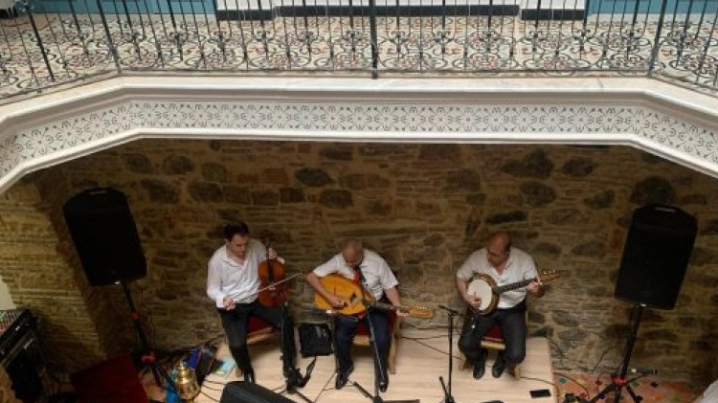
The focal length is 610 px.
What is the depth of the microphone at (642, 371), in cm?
560.0
